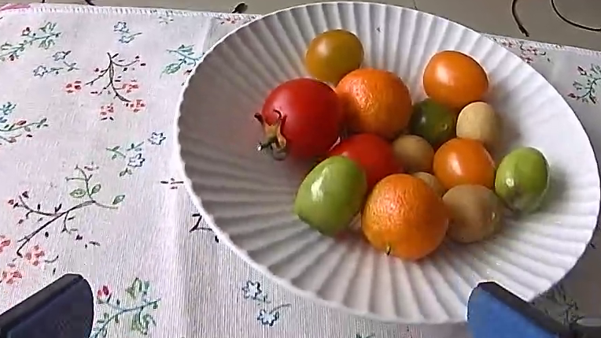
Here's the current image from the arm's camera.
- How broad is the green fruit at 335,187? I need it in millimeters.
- Around 26 mm across.
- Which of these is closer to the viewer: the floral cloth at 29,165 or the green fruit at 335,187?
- It looks like the green fruit is nearer.
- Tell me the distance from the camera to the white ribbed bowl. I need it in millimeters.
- It's roughly 248 mm from the lens.
